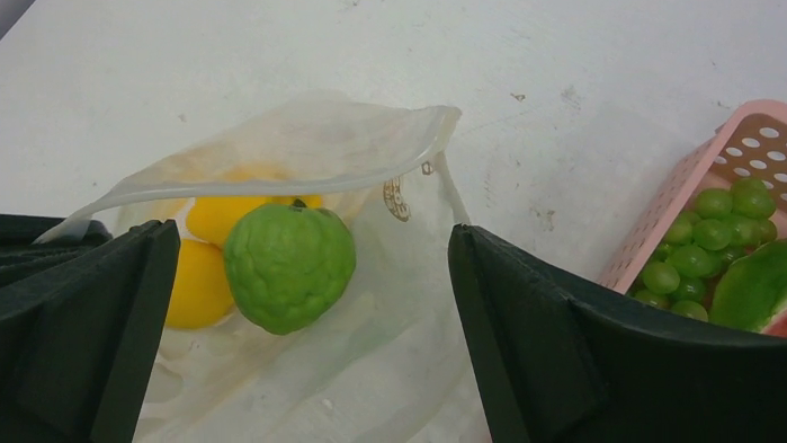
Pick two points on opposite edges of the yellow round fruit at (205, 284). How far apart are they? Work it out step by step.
Actual span ≈ 5.8 cm
Edge pixels: (196, 328), (213, 246)
Apparent span = √((213 − 196)² + (328 − 246)²) = 84 px
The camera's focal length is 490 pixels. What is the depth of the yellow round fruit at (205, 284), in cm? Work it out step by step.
Depth = focal length × actual span / apparent span = 490 × 5.8 / 84 = 33.8 cm
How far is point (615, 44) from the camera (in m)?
0.378
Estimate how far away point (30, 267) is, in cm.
12.6
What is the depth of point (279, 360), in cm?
36.6
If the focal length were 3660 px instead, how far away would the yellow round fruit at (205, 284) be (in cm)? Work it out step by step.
Depth = focal length × actual span / apparent span = 3660 × 5.8 / 84 = 252.7 cm
